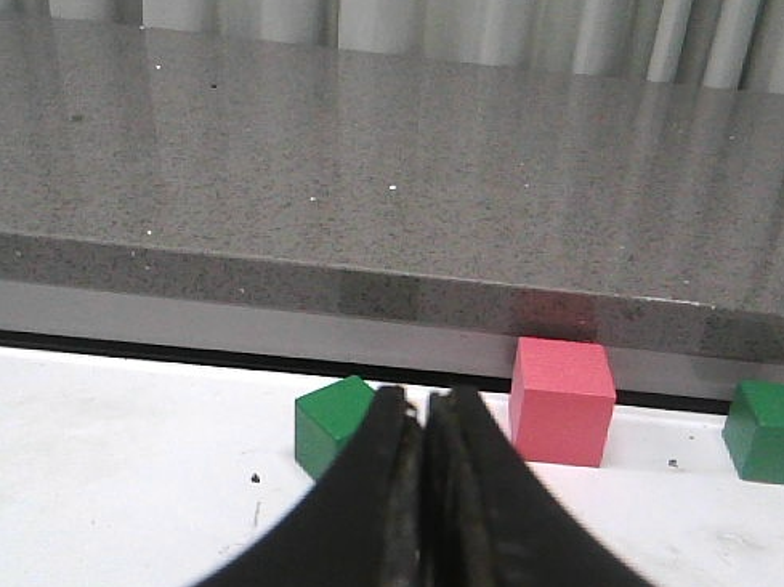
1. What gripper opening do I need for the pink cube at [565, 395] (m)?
0.067 metres
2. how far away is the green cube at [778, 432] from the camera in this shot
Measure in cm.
51.1 centimetres
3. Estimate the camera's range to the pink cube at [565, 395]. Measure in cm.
50.1 centimetres
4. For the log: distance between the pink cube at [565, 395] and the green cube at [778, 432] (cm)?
14.1 centimetres
